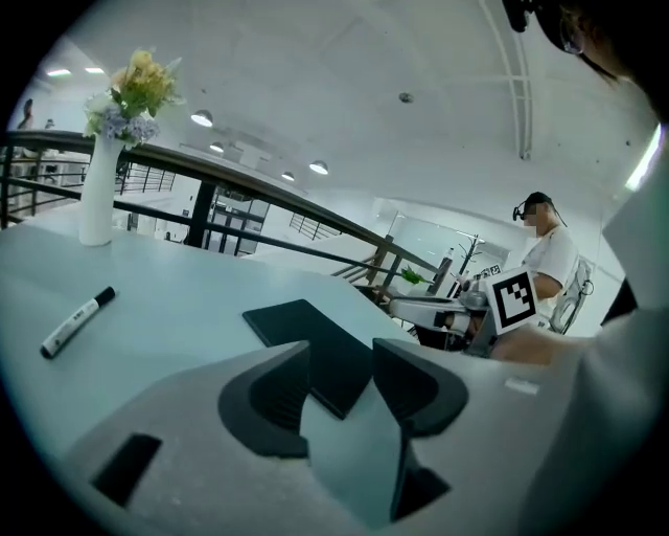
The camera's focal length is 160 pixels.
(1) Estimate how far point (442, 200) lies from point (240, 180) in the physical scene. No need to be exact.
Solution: 11 ft
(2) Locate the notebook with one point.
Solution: (315, 340)
